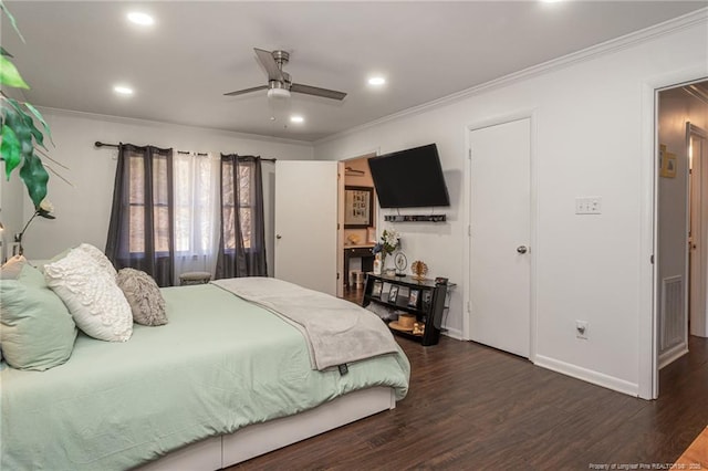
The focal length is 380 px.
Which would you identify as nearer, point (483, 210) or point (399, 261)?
point (483, 210)

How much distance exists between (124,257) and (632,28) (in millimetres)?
5398

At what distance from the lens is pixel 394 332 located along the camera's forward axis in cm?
411

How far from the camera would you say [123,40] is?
270 cm

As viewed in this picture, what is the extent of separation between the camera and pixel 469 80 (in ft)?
11.4

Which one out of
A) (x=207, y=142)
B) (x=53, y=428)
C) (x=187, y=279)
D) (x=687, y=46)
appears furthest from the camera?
(x=207, y=142)

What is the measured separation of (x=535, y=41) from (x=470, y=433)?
2.66 metres

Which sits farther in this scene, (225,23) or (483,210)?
(483,210)

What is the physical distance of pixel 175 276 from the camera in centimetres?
501

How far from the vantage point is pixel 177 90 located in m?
3.75

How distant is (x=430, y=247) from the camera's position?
13.9 feet

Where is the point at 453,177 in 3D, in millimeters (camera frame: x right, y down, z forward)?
(1034, -606, 3971)

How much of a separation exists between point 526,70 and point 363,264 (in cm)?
469

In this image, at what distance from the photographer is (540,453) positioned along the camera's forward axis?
1.98 meters

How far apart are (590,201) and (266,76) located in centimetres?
290

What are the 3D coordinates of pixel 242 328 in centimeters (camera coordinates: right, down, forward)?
(-61, 52, 210)

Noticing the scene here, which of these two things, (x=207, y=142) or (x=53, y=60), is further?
(x=207, y=142)

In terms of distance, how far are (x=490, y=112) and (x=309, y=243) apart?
9.86ft

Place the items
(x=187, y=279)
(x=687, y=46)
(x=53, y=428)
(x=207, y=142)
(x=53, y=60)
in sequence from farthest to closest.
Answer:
(x=207, y=142) → (x=187, y=279) → (x=53, y=60) → (x=687, y=46) → (x=53, y=428)

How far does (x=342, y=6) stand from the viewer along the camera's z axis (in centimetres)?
226

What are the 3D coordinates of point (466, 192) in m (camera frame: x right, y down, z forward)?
(1.13, -0.43, 3.84)

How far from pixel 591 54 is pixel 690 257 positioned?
2.59 m

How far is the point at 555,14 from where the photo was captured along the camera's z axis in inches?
93.1
